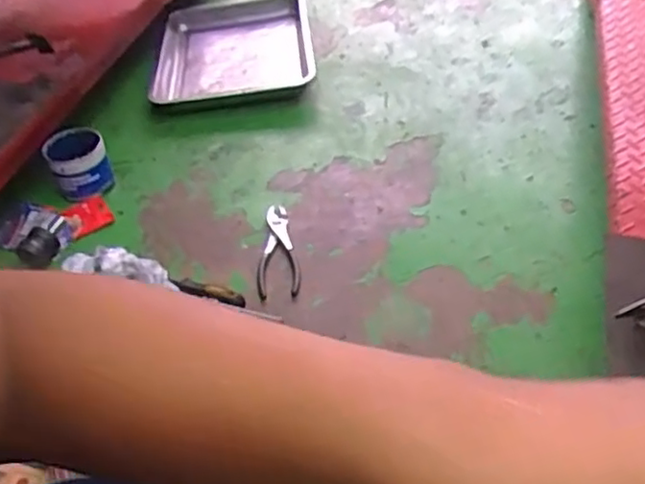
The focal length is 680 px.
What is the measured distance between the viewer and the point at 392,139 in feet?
4.283

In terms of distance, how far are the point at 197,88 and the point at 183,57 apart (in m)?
0.113

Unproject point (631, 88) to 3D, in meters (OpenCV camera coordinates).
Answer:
(0.501, -0.249, 1.097)

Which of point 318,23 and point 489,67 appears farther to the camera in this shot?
point 318,23

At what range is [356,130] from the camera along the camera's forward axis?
1.347 metres

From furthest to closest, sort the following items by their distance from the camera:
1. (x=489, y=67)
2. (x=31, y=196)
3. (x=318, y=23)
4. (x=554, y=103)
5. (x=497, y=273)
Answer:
(x=318, y=23) → (x=489, y=67) → (x=554, y=103) → (x=31, y=196) → (x=497, y=273)

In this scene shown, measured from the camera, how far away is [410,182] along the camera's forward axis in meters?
1.193

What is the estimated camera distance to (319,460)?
9.21 inches

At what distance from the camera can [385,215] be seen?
45.15 inches

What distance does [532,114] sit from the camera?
1.290m

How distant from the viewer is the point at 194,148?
132.8 centimetres

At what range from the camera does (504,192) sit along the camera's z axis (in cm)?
116.7

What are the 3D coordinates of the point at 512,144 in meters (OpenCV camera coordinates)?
(0.352, -0.181, 1.253)

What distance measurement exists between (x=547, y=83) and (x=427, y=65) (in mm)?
287

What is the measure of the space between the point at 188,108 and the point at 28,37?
33.7 centimetres

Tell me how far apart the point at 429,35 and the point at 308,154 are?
511mm

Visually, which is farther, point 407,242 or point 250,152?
point 250,152

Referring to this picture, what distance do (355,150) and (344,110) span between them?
0.146 metres

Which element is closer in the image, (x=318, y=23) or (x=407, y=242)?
(x=407, y=242)

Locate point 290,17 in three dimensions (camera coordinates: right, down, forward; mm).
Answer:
(-79, -549, 1654)

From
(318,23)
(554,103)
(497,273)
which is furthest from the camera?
(318,23)

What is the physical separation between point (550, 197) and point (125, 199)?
2.476ft

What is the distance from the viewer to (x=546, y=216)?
1.129 m
